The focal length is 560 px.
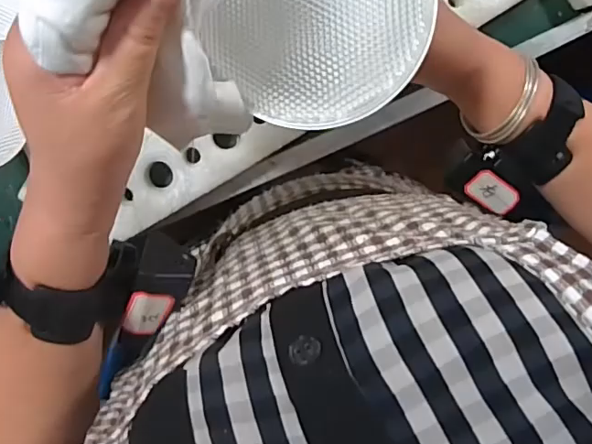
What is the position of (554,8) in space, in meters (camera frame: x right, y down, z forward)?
(0.273, -0.212, 0.511)

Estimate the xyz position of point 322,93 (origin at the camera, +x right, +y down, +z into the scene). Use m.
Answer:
(0.012, -0.058, 0.251)

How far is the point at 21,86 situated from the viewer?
197 mm

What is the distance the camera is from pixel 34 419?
0.886 ft

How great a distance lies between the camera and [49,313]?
0.844ft

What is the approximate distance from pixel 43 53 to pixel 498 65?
0.249 metres

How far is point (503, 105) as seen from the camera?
31.5 cm

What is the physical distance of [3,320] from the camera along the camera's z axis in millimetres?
266

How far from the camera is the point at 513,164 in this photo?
35.0cm

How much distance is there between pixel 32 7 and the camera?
17.1 centimetres

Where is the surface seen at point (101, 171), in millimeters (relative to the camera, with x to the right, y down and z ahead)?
(-80, -18, 220)

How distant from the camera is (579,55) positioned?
0.762m

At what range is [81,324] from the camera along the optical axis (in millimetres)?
277
